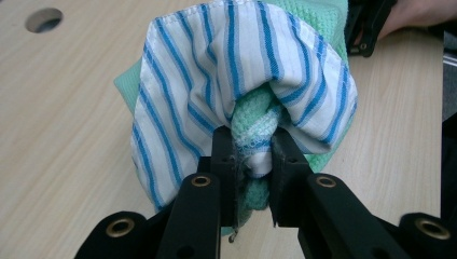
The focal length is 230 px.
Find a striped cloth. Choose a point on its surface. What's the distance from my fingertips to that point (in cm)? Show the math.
Where the fingertips would meet: at (249, 142), depth ≈ 11.2 cm
Striped cloth: at (231, 49), depth ≈ 8.4 cm
Ahead = object depth − fingertip depth = 8.4 − 11.2 = -2.8 cm
Right of the fingertips ≈ -0.9 cm
Down from the fingertips ≈ -3.6 cm
Straight-line distance = √(ahead² + right² + down²) = √((-2.8)² + (-0.9)² + (-3.6)²) = 4.6 cm
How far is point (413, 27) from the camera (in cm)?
31.7
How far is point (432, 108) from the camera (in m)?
0.26
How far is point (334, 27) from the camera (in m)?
0.11
